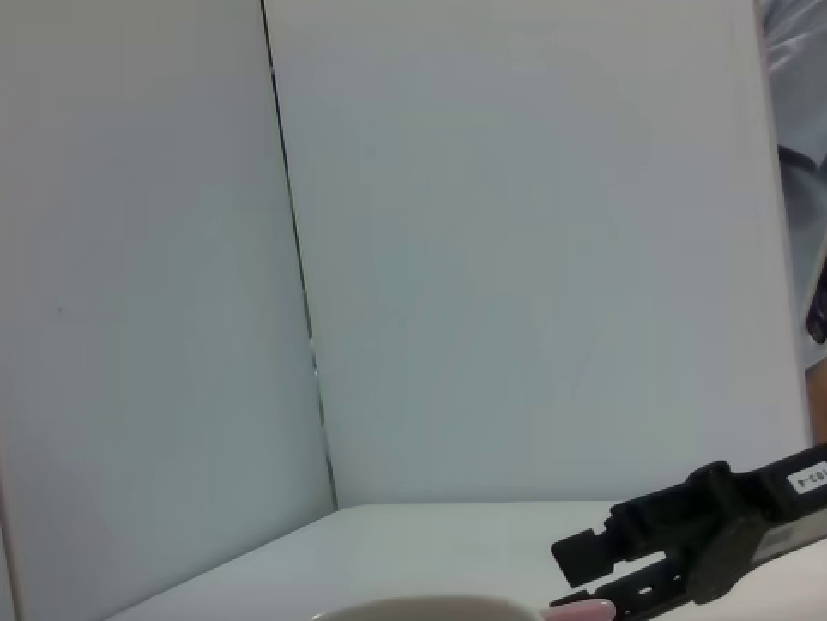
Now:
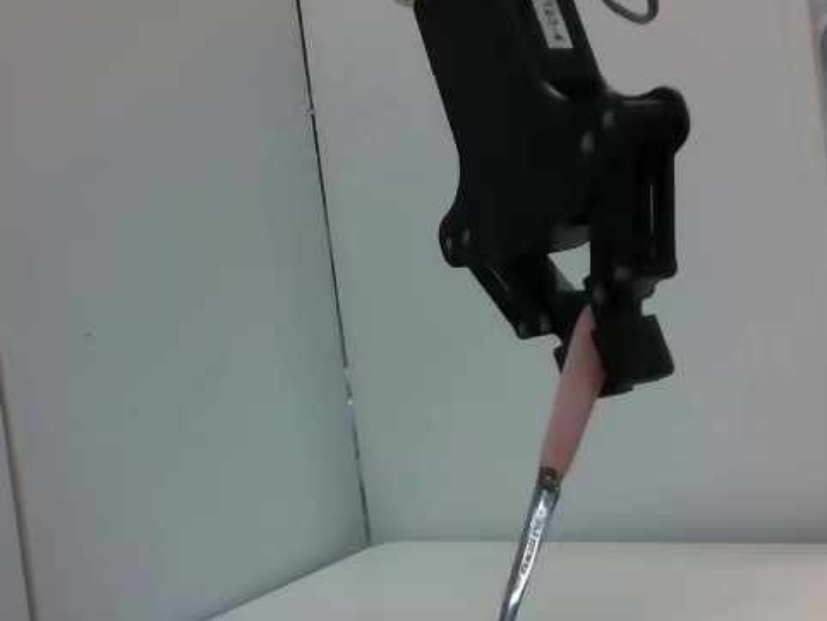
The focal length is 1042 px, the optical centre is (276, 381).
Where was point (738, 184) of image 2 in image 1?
[684, 157]
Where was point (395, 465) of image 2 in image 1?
[360, 432]
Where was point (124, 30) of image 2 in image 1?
[91, 8]
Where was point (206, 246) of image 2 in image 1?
[175, 220]
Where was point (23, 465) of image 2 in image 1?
[2, 436]
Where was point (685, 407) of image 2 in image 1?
[635, 371]
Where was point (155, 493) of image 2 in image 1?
[130, 461]
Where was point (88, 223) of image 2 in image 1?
[60, 200]
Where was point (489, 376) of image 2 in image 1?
[450, 344]
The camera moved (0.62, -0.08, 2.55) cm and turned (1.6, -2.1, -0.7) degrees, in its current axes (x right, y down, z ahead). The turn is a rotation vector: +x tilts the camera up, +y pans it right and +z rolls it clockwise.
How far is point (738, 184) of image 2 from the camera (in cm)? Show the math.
Match in image 1: (684, 157)
Lens distortion: small
With the camera's turn undone = (684, 157) rotated by (-1.6, 2.1, 0.7) degrees = (729, 189)
Disparity in x = 729 - 738 = -9 px, too small to triangulate
Estimated depth ≈ 72.1 cm
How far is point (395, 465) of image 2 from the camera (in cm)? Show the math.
Match in image 1: (360, 432)
Lens distortion: small
With the camera's turn undone = (360, 432) rotated by (-1.6, 2.1, 0.7) degrees = (398, 463)
Disparity in x = 398 - 395 = 3 px, too small to triangulate
Estimated depth ≈ 91.1 cm
